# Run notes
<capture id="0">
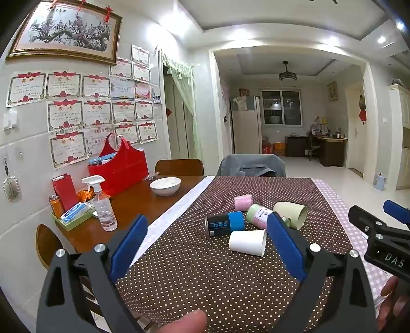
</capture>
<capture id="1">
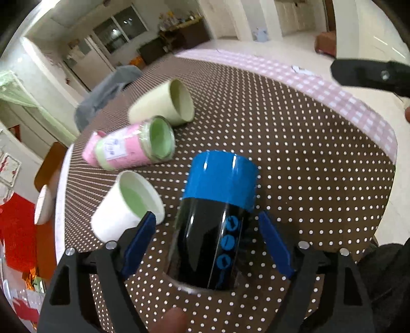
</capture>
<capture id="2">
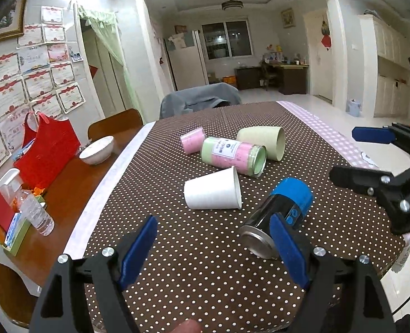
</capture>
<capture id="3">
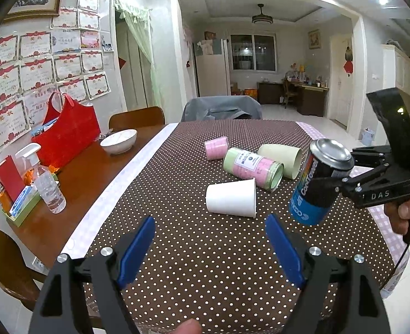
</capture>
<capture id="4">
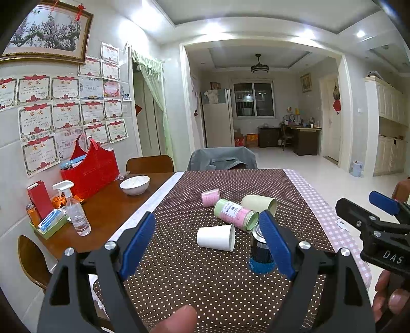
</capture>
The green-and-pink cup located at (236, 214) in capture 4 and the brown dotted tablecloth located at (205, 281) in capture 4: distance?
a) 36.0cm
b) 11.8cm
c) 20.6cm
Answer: c)
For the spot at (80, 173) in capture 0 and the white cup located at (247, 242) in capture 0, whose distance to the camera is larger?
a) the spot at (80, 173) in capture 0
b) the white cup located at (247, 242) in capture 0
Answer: a)
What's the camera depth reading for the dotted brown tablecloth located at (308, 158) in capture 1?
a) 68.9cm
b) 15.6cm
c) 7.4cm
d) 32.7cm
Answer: b)
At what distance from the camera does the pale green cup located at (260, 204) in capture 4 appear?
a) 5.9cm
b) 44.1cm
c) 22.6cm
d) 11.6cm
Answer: b)
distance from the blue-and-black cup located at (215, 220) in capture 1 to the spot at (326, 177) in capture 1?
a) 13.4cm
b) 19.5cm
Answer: a)
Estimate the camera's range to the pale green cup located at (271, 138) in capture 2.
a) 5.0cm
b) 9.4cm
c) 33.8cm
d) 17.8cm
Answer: c)
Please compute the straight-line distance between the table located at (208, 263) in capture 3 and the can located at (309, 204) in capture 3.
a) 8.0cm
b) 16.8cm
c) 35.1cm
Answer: b)
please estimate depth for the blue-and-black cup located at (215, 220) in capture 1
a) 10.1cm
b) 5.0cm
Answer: a)
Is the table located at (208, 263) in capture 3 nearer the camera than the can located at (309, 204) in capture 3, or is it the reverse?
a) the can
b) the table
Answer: a)
